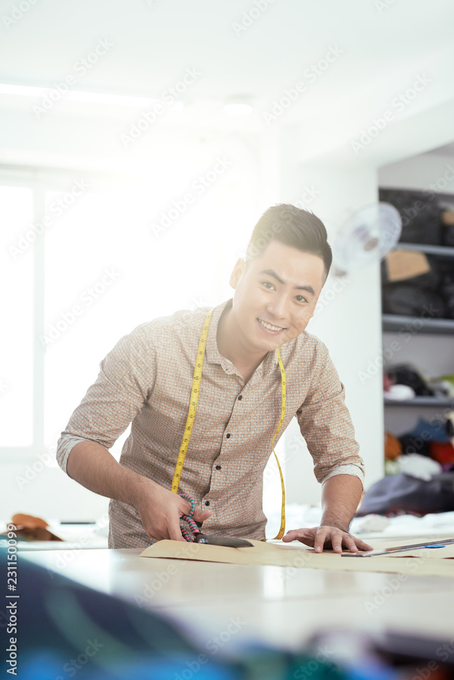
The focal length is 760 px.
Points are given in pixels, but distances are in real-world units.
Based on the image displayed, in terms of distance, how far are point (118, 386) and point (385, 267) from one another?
13.4ft

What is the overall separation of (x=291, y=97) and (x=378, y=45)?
0.82 meters

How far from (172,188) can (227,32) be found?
73.1 inches

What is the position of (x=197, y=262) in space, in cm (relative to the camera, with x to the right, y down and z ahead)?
(-22, -57, 563)

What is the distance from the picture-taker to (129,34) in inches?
152

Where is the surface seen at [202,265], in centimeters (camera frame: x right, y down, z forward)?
(-18, -55, 565)

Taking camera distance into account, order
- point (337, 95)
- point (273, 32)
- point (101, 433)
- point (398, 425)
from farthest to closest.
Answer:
point (398, 425), point (337, 95), point (273, 32), point (101, 433)

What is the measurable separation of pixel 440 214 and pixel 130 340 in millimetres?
4446

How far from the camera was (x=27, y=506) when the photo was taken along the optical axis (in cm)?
514

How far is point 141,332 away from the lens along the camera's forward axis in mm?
1639

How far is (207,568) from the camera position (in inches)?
42.3

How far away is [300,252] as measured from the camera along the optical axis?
1602 mm

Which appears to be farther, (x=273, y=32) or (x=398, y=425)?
(x=398, y=425)

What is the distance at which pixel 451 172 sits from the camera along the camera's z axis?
5.96 metres

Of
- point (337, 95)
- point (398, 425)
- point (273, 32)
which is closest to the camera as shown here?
point (273, 32)

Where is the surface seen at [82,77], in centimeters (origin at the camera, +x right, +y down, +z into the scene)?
(-84, -152, 440)

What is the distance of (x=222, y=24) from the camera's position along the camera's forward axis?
3756 millimetres

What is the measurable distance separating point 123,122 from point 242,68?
1.15 meters

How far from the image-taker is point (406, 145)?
480cm

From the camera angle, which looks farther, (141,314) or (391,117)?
(141,314)

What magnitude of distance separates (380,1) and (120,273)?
2.64 metres

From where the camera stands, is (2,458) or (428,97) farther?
(2,458)

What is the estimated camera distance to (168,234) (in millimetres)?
5547
